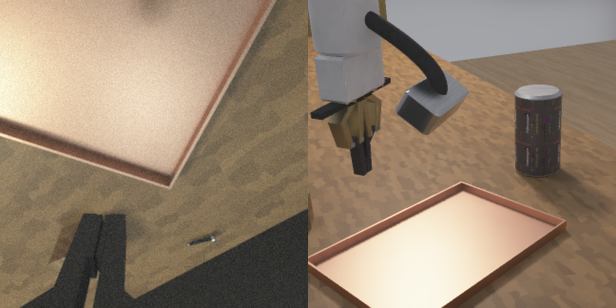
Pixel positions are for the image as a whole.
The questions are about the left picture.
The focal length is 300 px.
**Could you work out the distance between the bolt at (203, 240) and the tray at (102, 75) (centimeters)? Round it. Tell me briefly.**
Measured point to point, the bolt at (203, 240) and the tray at (102, 75) are 18 cm apart.

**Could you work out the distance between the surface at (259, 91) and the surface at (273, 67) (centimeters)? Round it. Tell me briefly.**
Measured point to point, the surface at (259, 91) and the surface at (273, 67) are 2 cm apart.

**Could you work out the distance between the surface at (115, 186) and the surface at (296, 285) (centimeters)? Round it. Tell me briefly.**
Measured point to point, the surface at (115, 186) and the surface at (296, 285) are 40 cm apart.

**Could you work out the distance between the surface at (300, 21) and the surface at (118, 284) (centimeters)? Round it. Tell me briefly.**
Measured point to point, the surface at (300, 21) and the surface at (118, 284) are 17 cm apart.

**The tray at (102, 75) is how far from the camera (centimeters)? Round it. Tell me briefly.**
Seen from the camera, the tray at (102, 75) lies at a depth of 20 cm.

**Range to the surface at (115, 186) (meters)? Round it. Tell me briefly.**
The distance from the camera to the surface at (115, 186) is 0.25 m.

